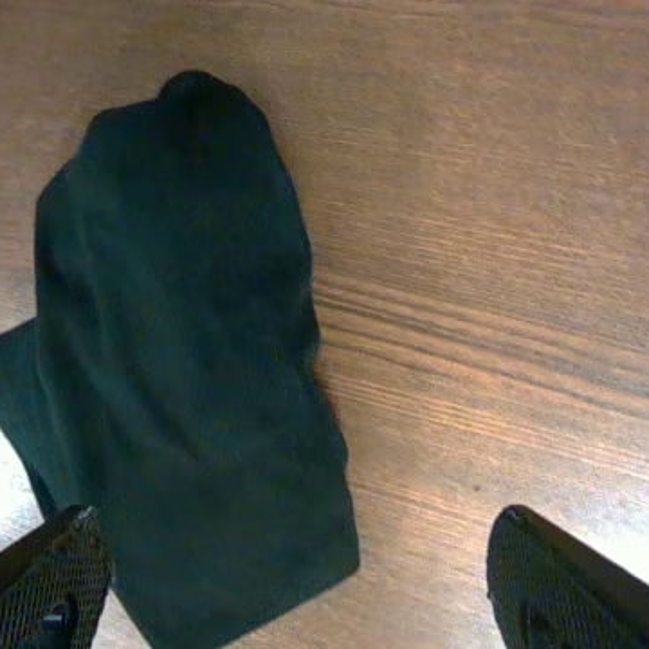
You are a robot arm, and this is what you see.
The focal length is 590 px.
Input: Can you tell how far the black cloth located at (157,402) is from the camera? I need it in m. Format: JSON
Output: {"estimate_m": 0.272}
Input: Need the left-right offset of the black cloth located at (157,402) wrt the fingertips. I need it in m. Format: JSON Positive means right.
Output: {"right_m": -0.064}
